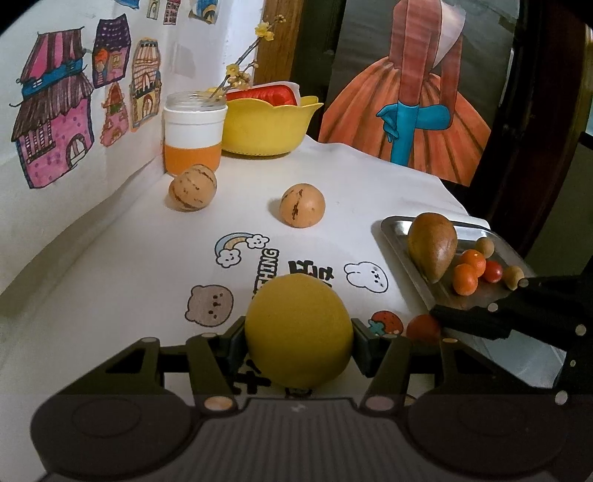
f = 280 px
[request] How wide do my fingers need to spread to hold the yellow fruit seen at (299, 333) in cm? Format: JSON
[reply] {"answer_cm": 5}
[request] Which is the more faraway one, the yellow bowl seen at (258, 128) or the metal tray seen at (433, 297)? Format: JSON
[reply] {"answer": "yellow bowl"}
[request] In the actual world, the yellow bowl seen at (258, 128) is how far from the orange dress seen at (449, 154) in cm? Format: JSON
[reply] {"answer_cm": 74}
